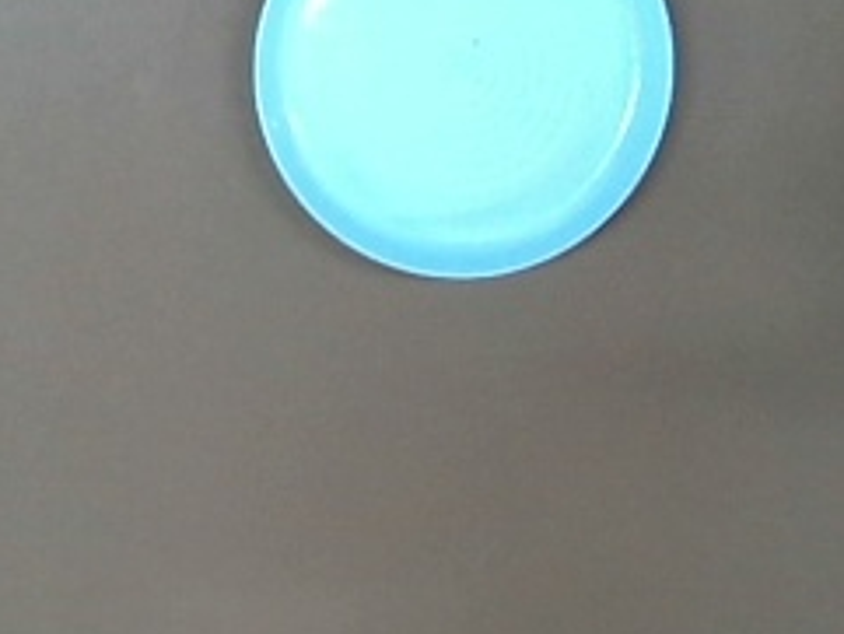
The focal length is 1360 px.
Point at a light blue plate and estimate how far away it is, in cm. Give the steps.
Pixel: (460, 36)
Edge pixels: (257, 68), (670, 68)
Apparent size = 670 - 257 = 413 px
Actual size: about 18.4 cm
Distance = focal length * actual size / apparent size = 1360 * 18.4 / 413 = 60.6 cm
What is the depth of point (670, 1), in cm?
60.9
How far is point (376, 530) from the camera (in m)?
0.66
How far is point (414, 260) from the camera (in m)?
0.62
